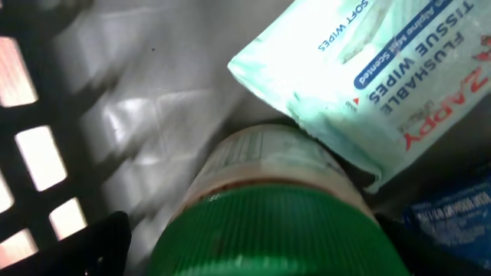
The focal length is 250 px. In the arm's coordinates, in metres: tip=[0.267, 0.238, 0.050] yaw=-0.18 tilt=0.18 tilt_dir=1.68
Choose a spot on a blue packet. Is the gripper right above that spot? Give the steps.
Blue packet: pixel (453, 218)
Going straight down, the gripper lands at: (248, 186)
Gap right in the image ≈ 0.081 m
Gap up in the image ≈ 0.003 m
Image right, in the arm's axes = (cos(yaw), sin(yaw)) = (cos(-0.18), sin(-0.18)) = (0.984, -0.179)
Image up, in the arm's axes = (-sin(yaw), cos(yaw)) = (0.179, 0.984)
Move = gap right × image right + gap up × image up = 0.081 × (0.984, -0.179) + 0.003 × (0.179, 0.984) = (0.080, -0.012) m
Goal = tip + move = (0.267, 0.238) + (0.080, -0.012) = (0.347, 0.226) m
Distance to move = √(0.080² + (-0.012)²) = 0.081 m
Lined up (within 0.02 m)? 0.081 ≥ 0.02, so no
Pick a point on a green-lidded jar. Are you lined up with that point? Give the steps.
Green-lidded jar: pixel (268, 222)
Going straight down, the gripper lands at: (248, 186)
Gap right in the image ≈ 0.006 m
Gap up in the image ≈ 0.029 m (measured parallel to the ground, though from here the point appears below the landing spot)
Image right, in the arm's axes = (cos(yaw), sin(yaw)) = (cos(-0.18), sin(-0.18)) = (0.984, -0.179)
Image up, in the arm's axes = (-sin(yaw), cos(yaw)) = (0.179, 0.984)
Move = gap right × image right + gap up × image up = 0.006 × (0.984, -0.179) + 0.029 × (0.179, 0.984) = (0.011, 0.027) m
Goal = tip + move = (0.267, 0.238) + (0.011, 0.027) = (0.278, 0.265) m
Distance to move = √(0.011² + 0.027²) = 0.029 m
Lined up (within 0.02 m)? 0.029 ≥ 0.02, so no
